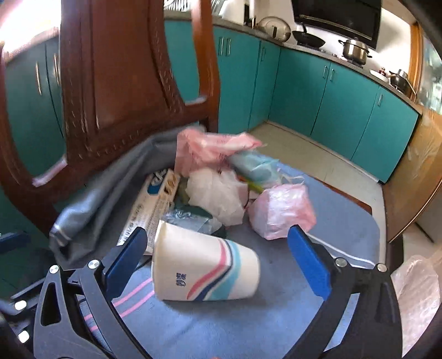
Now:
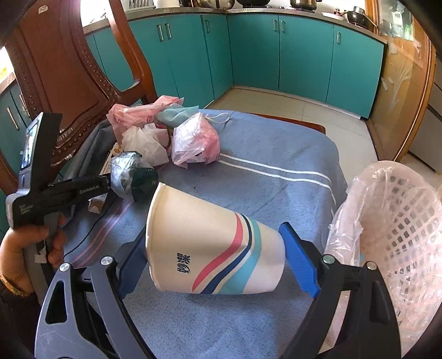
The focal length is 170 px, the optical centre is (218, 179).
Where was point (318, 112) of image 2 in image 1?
[341, 168]
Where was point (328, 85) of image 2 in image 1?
[358, 144]
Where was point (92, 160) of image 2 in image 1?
[132, 180]
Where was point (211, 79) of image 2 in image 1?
[250, 109]
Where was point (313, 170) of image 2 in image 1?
[367, 259]
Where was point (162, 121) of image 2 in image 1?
[237, 167]
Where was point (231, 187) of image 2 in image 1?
hidden
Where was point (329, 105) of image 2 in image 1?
[353, 163]
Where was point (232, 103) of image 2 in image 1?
[264, 139]
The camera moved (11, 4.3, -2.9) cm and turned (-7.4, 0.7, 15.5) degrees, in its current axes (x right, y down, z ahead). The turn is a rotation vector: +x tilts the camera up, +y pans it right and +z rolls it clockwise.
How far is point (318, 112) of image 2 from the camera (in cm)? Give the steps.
Match in image 1: (341, 168)
Lens distortion: too large to triangulate
Depth ≈ 109.6 cm
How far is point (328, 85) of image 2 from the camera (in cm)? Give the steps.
Match in image 1: (358, 144)
Lens distortion: too large to triangulate
Depth ≈ 98.6 cm
